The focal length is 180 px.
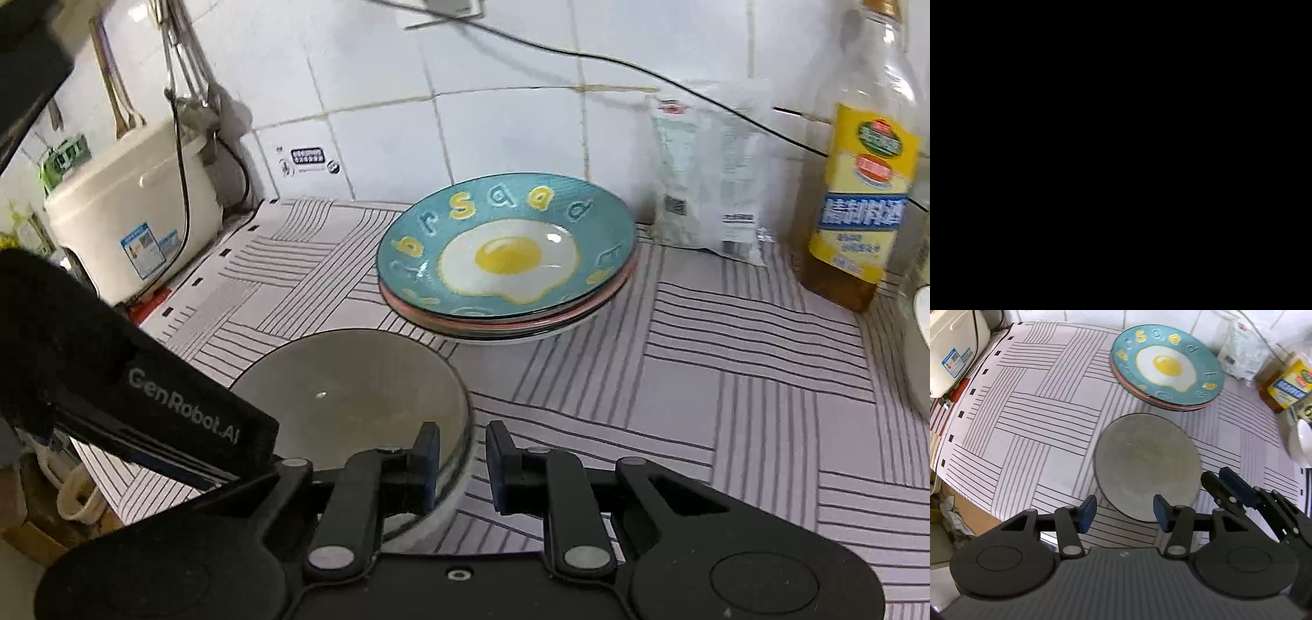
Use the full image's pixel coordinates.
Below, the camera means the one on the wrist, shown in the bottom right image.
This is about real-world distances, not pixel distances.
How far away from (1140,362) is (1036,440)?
0.22 meters

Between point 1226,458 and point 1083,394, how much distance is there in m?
0.27

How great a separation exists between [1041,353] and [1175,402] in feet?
0.94

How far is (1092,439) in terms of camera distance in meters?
0.27

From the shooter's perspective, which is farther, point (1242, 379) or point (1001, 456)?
point (1242, 379)

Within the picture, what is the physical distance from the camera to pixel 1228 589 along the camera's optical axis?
3.7 cm

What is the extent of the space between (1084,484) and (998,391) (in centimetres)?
25.7

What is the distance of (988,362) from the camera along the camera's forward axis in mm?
287

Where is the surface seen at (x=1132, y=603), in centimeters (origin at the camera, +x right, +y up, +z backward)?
(0.2, -4.0, -3.8)

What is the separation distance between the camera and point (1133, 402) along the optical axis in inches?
11.20

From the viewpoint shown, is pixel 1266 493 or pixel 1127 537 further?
pixel 1127 537

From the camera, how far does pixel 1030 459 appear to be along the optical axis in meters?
0.25

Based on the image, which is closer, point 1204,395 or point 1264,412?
point 1204,395

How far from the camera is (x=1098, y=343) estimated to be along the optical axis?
0.31m

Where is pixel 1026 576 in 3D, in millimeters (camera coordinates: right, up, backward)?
(-32, -39, -44)

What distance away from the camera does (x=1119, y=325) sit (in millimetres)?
330

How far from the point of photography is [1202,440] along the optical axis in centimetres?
27.9
